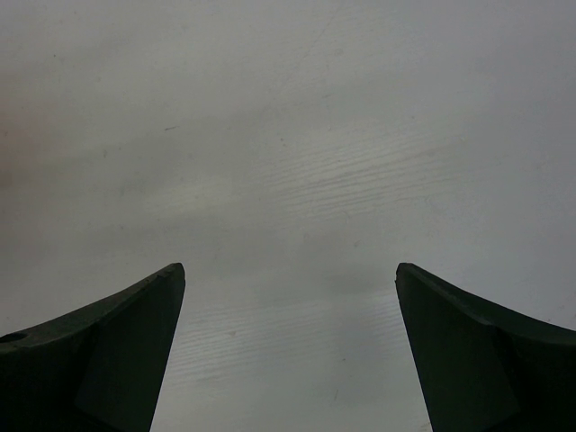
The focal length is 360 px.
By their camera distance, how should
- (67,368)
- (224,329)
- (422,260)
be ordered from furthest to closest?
(224,329) > (422,260) > (67,368)

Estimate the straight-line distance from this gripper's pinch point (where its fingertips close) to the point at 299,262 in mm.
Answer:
119

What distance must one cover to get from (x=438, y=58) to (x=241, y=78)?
149 mm

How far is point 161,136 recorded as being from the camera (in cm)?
28.9

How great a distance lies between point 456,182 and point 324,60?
0.134 meters

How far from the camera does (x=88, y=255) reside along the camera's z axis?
29.5 centimetres

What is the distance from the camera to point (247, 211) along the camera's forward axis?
10.84 inches

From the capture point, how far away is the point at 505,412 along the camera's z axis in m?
0.075

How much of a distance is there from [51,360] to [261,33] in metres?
0.275

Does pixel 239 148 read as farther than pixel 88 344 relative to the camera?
Yes

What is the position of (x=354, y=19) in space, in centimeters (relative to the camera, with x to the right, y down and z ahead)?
(4.5, -15.4, 26.7)

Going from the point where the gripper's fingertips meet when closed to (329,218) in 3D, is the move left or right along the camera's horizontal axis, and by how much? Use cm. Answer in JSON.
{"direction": "right", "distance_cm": 2.7}

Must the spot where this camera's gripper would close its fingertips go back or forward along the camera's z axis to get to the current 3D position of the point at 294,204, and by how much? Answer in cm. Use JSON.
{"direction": "forward", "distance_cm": 12.0}

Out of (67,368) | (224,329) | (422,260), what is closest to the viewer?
(67,368)

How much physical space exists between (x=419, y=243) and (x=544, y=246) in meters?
0.084

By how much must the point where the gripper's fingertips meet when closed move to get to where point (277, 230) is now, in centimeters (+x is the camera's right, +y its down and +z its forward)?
(-1.2, -1.1, 12.2)

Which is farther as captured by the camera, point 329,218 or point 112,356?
point 329,218

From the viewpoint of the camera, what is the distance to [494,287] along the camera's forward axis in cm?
24.6

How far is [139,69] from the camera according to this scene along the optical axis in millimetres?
294

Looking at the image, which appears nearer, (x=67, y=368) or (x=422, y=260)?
(x=67, y=368)

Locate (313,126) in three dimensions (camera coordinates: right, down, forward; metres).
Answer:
(0.014, -0.072, 0.269)

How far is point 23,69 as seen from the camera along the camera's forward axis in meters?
0.310

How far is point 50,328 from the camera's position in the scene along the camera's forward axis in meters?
0.082

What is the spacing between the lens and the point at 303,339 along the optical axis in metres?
0.265

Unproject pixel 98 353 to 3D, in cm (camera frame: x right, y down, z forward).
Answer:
(-4.7, 3.1, 8.3)

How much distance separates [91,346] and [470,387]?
0.305 feet

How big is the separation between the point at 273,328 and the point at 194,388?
81 mm
